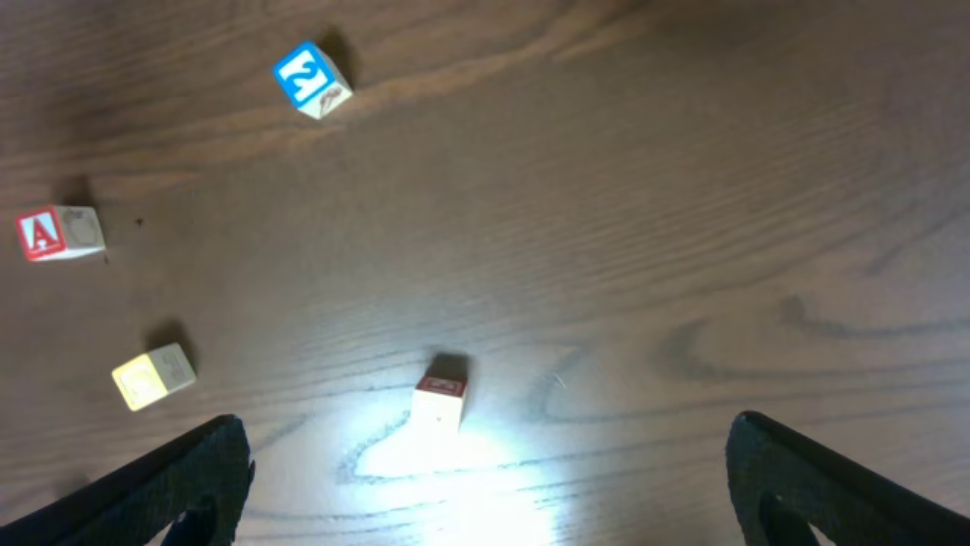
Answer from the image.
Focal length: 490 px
A grasp on the block at (156, 373) requires a jaw opening of about 29 mm.
Measured from the camera, the cube at (58, 229) is 312 mm away.
The real-world distance between the cube at (58, 229) and the block at (156, 373) is approximately 111 mm.
